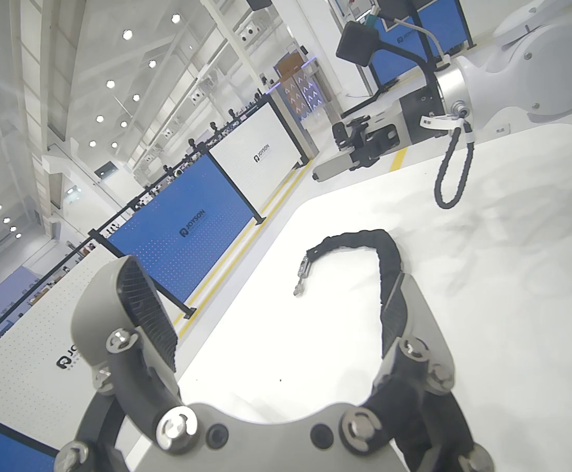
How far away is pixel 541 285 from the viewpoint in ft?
0.78

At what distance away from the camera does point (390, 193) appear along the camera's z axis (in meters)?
0.52

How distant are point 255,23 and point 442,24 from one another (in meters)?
2.90

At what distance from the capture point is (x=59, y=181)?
16.224 feet

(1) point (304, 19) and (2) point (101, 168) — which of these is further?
(2) point (101, 168)

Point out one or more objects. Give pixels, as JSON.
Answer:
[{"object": "cable", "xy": [357, 236]}]

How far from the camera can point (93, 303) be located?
82 millimetres

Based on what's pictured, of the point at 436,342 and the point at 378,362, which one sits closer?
the point at 436,342

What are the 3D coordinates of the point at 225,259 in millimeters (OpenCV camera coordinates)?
(-720, 282, 2959)

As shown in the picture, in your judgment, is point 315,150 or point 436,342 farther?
point 315,150

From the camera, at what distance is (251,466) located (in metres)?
0.05

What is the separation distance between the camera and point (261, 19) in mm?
4308

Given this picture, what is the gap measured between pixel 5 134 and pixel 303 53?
16.771 feet

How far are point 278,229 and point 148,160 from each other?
4725 mm

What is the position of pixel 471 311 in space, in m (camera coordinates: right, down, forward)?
(0.193, 0.078, 0.259)

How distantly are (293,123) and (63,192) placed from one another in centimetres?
513.4

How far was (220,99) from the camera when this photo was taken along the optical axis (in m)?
5.36

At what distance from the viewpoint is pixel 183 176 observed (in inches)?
104.80
